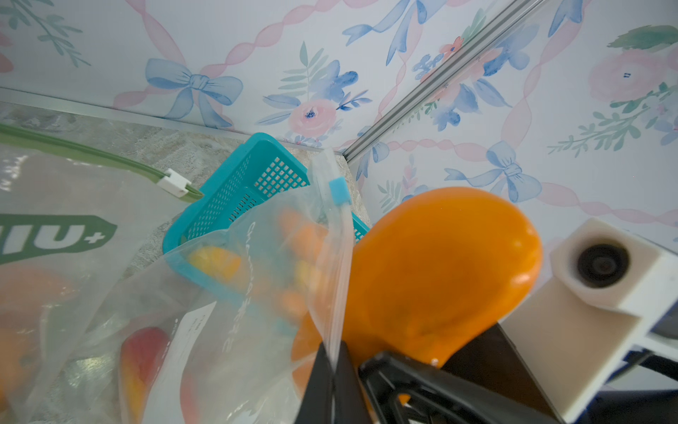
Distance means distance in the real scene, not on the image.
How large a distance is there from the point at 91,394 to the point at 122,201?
0.242 meters

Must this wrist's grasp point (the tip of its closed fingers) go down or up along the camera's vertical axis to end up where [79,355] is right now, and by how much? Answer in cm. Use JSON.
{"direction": "down", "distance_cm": 8.2}

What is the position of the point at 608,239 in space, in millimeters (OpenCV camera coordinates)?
(128, 10, 110)

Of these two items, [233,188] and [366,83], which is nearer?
[233,188]

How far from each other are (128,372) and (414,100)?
0.763m

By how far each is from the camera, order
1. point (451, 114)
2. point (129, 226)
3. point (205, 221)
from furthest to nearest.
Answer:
1. point (451, 114)
2. point (205, 221)
3. point (129, 226)

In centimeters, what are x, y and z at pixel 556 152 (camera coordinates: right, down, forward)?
(47.9, -12.9, 50.9)

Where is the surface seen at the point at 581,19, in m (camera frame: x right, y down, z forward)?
(0.493, -0.367, 0.472)

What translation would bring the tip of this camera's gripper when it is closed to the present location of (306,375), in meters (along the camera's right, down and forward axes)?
(-0.014, 0.026, 0.026)

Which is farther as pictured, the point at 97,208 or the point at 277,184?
the point at 277,184

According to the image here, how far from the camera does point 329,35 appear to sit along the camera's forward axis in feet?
1.370

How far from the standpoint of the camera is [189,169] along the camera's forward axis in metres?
0.403

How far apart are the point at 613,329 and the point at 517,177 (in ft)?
1.868

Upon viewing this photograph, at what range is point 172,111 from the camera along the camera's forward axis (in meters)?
0.425

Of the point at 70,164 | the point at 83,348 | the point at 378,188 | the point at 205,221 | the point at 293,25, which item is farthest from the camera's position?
the point at 378,188

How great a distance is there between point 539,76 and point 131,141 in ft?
2.601

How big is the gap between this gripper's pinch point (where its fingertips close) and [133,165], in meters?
0.134

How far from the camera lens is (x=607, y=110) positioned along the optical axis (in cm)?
45.9

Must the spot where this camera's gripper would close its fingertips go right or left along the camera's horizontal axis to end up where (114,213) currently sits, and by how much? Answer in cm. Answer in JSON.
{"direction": "left", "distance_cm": 12.2}

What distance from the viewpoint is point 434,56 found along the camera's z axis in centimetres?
57.0

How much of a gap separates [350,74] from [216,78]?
0.893 feet

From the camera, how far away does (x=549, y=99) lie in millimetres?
509

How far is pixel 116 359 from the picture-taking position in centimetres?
25.5

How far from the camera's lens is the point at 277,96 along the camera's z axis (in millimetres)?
495

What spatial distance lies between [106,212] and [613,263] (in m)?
0.250

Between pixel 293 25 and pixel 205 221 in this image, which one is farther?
pixel 293 25

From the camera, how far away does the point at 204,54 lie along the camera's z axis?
0.363 meters
